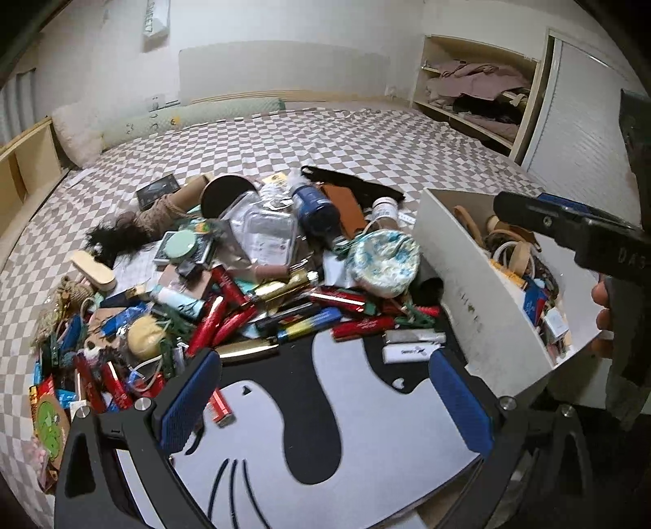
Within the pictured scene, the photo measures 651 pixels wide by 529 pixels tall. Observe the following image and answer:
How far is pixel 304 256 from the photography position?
1.097ft

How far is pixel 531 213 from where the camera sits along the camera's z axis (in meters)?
0.094

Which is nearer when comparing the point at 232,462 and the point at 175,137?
the point at 232,462

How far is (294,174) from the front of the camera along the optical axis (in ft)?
1.328

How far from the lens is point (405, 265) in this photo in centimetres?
31.3

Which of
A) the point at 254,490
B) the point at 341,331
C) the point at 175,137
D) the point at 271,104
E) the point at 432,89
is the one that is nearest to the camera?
the point at 254,490

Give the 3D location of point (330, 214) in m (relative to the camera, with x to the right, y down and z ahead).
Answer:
(0.010, -0.088, 0.333)

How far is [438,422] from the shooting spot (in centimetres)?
21.8

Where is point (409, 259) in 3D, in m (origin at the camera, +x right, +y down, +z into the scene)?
(0.112, -0.026, 0.313)

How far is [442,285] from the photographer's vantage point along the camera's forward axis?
322mm

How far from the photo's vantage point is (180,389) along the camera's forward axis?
0.073 meters

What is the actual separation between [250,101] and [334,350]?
1173 mm

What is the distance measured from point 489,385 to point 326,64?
4.855ft

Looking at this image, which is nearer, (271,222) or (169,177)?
(271,222)

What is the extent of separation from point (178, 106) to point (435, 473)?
1.479 meters

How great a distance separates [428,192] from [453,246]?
0.097 meters

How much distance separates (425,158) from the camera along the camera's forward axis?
0.729m

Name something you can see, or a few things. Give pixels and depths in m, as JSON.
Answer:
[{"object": "white lighter", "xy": [411, 352], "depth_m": 0.271}, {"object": "checkered sheet", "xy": [326, 137], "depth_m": 0.761}, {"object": "black-and-white mat", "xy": [326, 427], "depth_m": 0.216}, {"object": "floral pouch", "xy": [382, 260], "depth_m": 0.322}, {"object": "white box", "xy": [459, 264], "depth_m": 0.282}, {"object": "blue bottle", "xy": [315, 206], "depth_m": 0.323}]
